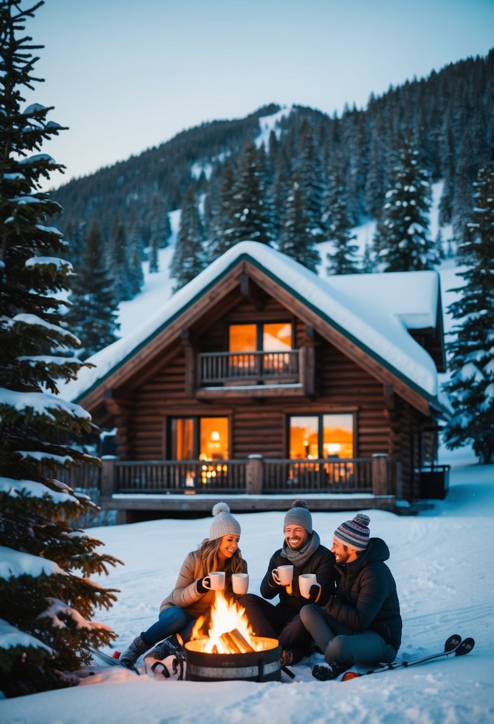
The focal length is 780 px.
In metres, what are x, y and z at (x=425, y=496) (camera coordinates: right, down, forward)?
(5.32, 4.01, 23.33)

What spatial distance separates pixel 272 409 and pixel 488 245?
1640 centimetres

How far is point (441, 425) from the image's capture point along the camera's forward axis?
2848cm

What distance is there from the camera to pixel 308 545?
675 centimetres

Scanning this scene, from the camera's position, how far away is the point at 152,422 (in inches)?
815

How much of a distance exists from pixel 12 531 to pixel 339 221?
50.7 meters

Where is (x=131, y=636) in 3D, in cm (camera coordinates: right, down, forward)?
(-114, 270, 768)

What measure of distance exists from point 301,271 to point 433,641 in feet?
41.9

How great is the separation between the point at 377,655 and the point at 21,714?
2758 millimetres

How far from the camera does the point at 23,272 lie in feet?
18.8

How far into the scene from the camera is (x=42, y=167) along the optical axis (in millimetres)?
5836

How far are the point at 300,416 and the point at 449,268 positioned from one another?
174 feet

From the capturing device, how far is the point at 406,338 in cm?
2072

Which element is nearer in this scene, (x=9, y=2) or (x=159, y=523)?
(x=9, y=2)

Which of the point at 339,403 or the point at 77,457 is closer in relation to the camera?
the point at 77,457

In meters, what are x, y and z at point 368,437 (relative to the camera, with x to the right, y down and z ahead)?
(2.99, 1.86, 19.23)

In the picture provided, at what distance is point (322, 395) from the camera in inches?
766

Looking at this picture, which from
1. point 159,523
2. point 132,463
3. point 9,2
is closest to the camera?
point 9,2

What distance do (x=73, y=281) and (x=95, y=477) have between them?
40.5 metres

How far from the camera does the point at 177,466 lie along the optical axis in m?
19.6

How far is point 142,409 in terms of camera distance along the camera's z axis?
2075cm

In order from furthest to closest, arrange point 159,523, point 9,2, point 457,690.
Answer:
1. point 159,523
2. point 9,2
3. point 457,690

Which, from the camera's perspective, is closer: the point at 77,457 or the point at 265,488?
the point at 77,457
